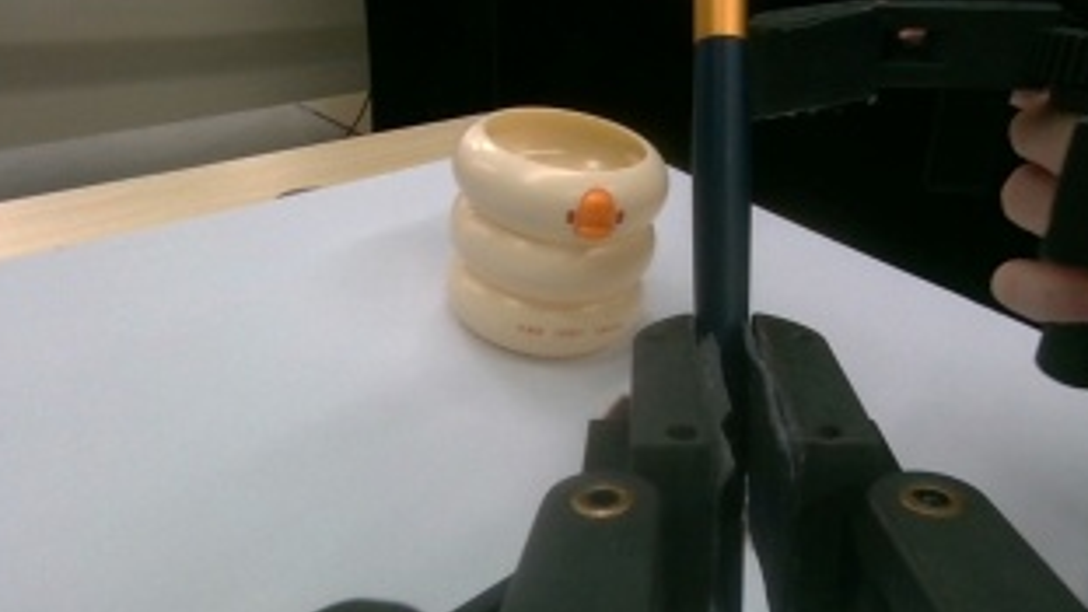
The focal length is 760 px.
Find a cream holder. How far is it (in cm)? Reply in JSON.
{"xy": [561, 173], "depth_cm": 32.5}
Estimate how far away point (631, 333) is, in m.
0.411
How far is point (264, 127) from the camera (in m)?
1.612
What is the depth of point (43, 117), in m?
1.288
